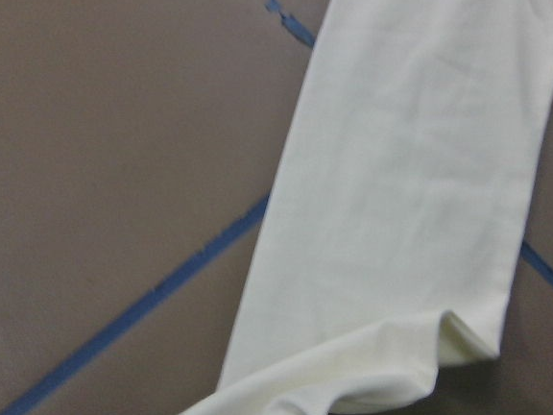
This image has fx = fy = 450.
the surface at (x=259, y=318) distance from viewpoint: 9.3 inches
point-to-point distance the surface at (x=8, y=48)–the surface at (x=142, y=31): 4.3 inches
shallower of the surface at (x=142, y=31) and the surface at (x=243, y=158): the surface at (x=243, y=158)
straight-line distance the surface at (x=43, y=85) to the surface at (x=243, y=158): 6.5 inches
more distant of the surface at (x=8, y=48) / the surface at (x=20, y=343): the surface at (x=8, y=48)
